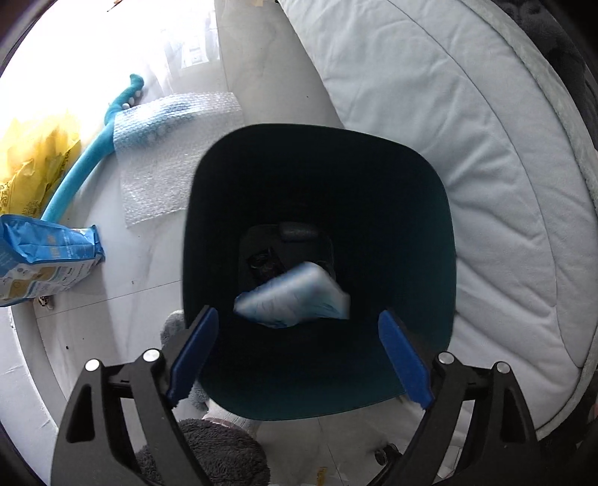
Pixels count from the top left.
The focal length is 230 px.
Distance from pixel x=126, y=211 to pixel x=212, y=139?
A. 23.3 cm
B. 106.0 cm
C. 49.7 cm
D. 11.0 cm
A.
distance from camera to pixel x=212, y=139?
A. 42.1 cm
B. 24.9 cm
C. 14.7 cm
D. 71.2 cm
A.
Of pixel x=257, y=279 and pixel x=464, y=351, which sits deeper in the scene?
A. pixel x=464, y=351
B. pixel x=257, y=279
B.
